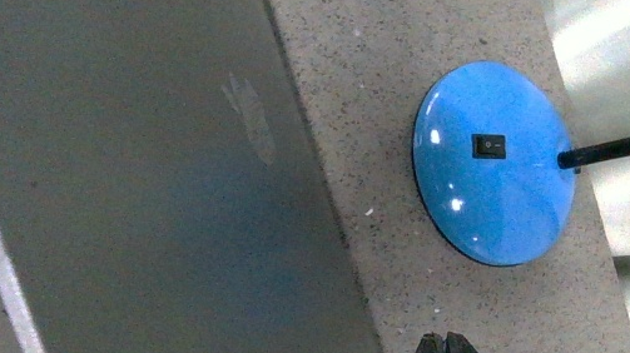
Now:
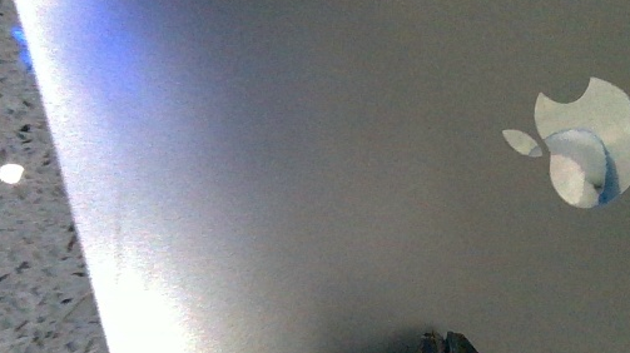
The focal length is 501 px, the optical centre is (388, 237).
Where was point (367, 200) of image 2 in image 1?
out of view
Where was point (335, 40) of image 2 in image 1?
out of view
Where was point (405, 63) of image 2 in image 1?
out of view
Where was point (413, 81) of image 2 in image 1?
out of view
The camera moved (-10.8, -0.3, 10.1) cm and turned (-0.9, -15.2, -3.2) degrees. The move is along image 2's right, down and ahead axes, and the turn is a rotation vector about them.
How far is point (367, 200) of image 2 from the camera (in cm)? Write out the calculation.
Match in image 1: out of view, so can't triangulate
Estimated depth ≈ 10.1 cm
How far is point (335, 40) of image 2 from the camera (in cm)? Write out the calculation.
Match in image 1: out of view, so can't triangulate
Estimated depth ≈ 9.9 cm
